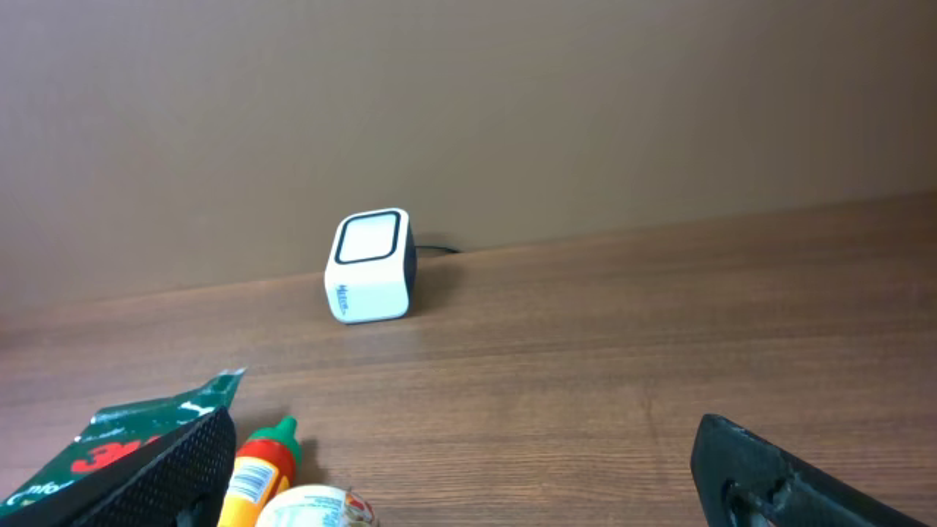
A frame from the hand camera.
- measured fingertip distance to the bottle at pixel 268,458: 26.3 centimetres
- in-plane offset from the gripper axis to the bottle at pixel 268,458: 12.8 centimetres to the left, then 17.2 centimetres down
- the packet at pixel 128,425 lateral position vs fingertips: 26.4 centimetres to the left
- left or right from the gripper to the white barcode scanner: left
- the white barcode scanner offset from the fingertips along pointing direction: 39.8 centimetres
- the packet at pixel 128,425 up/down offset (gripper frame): 19.8 centimetres down
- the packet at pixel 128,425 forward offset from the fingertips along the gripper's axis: 20.8 centimetres
